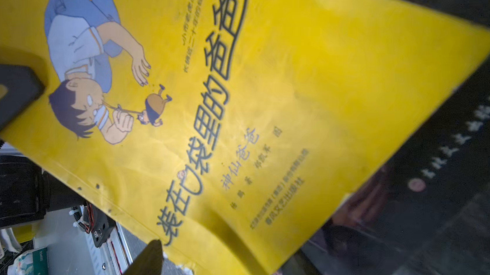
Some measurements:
Question: Estimate the left/right move needed to align the gripper with the yellow cartoon book. Use centimeters.
Answer: right by 0.9

Question: In gripper-forward terms, how far away is the yellow cartoon book from the tips? Use centimeters. Number only.
Answer: 2.1

